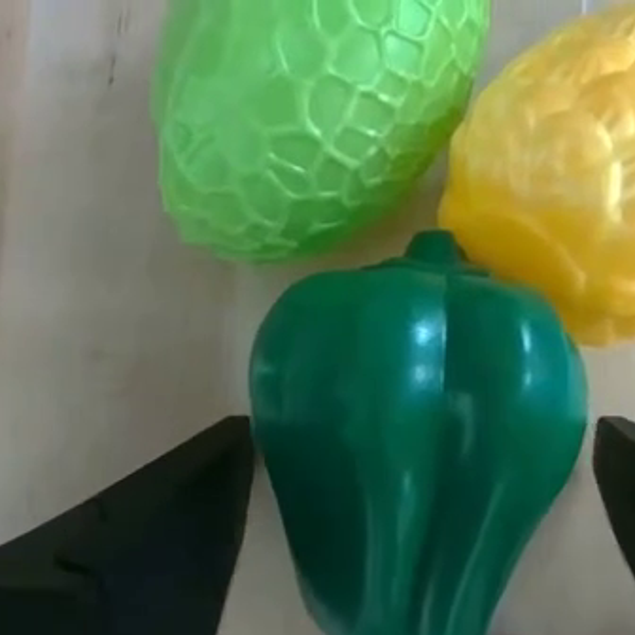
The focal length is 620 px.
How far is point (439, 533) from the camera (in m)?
0.074
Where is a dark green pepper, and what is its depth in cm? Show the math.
Pixel: (420, 378)
Endpoints: (377, 266), (487, 625)
Size in the image = sqrt((487 - 377)**2 + (625 - 266)**2) = 375 px
True size ~ 4.7 cm
Depth = focal length * true size / size in the image = 620 * 4.7 / 375 = 7.8 cm
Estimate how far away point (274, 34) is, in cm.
8.2
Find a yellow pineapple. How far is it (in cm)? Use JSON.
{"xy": [618, 169], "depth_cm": 7.4}
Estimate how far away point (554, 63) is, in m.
0.081
